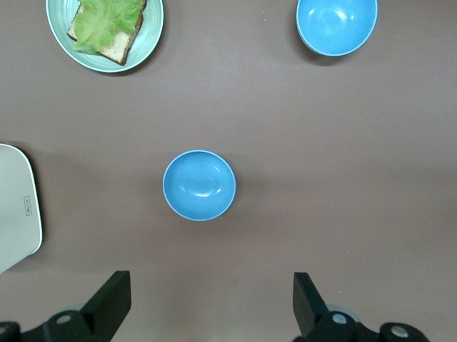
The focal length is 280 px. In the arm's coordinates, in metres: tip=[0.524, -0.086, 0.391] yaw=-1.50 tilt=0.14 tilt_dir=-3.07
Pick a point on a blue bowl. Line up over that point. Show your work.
Blue bowl: at (198, 179)
Spot straight below the gripper: (224, 163)
Gap right in the image ~ -0.053 m
Gap up in the image ~ -0.037 m
Image right, in the arm's axes = (cos(yaw), sin(yaw)) = (cos(-1.50), sin(-1.50)) = (0.071, -0.997)
Image up, in the arm's axes = (-sin(yaw), cos(yaw)) = (0.997, 0.071)
Move = gap right * image right + gap up * image up = -0.053 * (0.071, -0.997) + (-0.037) * (0.997, 0.071) = (-0.041, 0.050) m
Goal = tip + move = (0.524, -0.086) + (-0.041, 0.050) = (0.483, -0.036) m
Distance to move = sqrt((-0.041)**2 + 0.050**2) = 0.065 m
Lined up before the move (within 0.02 m)? 0.065 >= 0.02, so no
